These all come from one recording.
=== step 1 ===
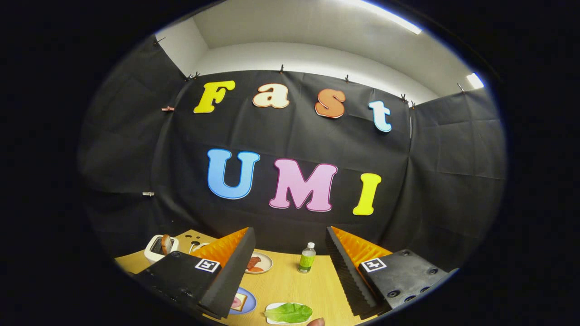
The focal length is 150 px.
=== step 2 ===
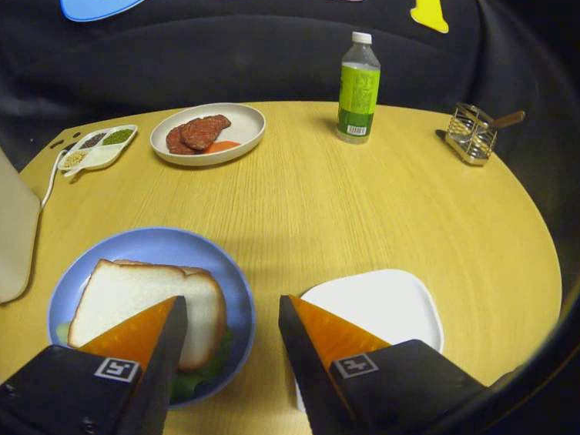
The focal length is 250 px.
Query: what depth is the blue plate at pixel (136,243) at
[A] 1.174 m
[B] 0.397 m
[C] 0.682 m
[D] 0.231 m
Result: [D] 0.231 m
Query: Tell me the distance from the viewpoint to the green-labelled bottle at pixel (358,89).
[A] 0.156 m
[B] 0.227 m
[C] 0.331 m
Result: [C] 0.331 m
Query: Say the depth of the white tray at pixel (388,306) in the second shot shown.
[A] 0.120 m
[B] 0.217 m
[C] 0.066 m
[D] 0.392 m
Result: [B] 0.217 m
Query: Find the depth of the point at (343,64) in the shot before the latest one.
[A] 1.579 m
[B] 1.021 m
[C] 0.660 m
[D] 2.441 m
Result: [B] 1.021 m
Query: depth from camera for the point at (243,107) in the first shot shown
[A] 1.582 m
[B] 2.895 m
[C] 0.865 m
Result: [C] 0.865 m
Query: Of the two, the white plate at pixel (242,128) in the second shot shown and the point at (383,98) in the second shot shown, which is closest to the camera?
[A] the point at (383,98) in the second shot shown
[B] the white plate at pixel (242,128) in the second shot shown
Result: [B] the white plate at pixel (242,128) in the second shot shown
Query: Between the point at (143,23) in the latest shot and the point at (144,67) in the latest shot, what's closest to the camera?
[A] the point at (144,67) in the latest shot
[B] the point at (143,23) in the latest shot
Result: [B] the point at (143,23) in the latest shot
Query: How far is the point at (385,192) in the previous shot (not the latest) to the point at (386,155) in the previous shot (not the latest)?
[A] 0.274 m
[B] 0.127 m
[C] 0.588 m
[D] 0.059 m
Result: [A] 0.274 m
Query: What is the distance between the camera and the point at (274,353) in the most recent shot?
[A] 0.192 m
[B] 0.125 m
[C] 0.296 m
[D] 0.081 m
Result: [A] 0.192 m
